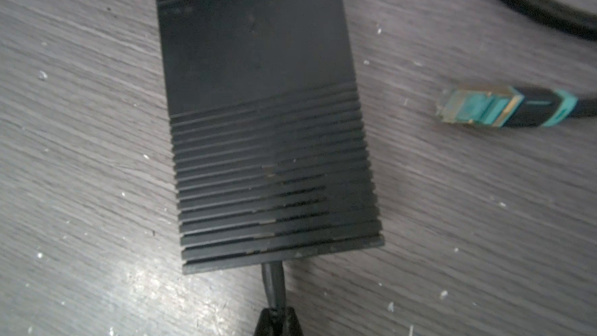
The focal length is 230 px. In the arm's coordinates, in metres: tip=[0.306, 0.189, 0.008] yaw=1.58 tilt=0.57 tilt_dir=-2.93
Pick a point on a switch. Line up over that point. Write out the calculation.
Switch: pixel (260, 90)
Where the gripper would land: (282, 314)
Offset right in the picture ≈ -0.005 m
Offset up in the picture ≈ 0.084 m
Picture right, in the arm's axes = (cos(yaw), sin(yaw)) = (cos(1.58), sin(1.58)) = (-0.009, 1.000)
Picture up, in the arm's axes = (-sin(yaw), cos(yaw)) = (-1.000, -0.009)
Move = offset right · picture right + offset up · picture up = -0.005 · (-0.009, 1.000) + 0.084 · (-1.000, -0.009) = (-0.084, -0.006) m
New position = tip + move = (0.306, 0.189) + (-0.084, -0.006) = (0.222, 0.183) m
Distance to move = √((-0.084)² + (-0.006)²) = 0.084 m
Already lined up (within 0.02 m)? 0.084 ≥ 0.02, so no
